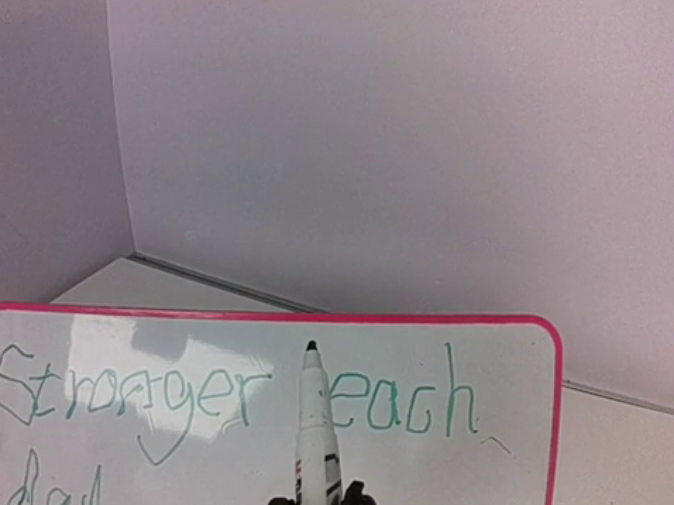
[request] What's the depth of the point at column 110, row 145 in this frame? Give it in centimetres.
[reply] approximately 83.6 cm
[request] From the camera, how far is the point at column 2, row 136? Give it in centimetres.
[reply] approximately 61.4 cm
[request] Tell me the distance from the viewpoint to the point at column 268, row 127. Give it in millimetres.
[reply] approximately 692 mm
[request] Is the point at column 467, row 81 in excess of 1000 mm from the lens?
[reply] no
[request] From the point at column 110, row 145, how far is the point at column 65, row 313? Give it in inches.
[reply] approximately 25.6 in
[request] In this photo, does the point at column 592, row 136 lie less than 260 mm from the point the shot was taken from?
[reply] no
